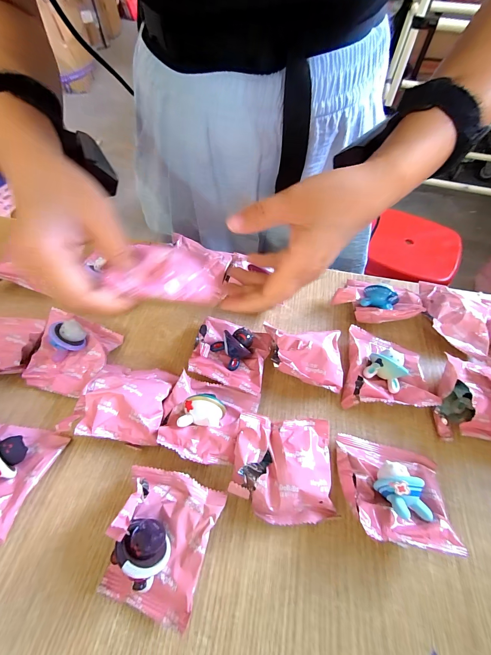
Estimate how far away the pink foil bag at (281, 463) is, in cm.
21.2
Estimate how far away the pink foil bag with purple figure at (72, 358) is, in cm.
26.0
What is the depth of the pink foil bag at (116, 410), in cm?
23.7
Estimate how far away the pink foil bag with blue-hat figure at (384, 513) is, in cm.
20.6
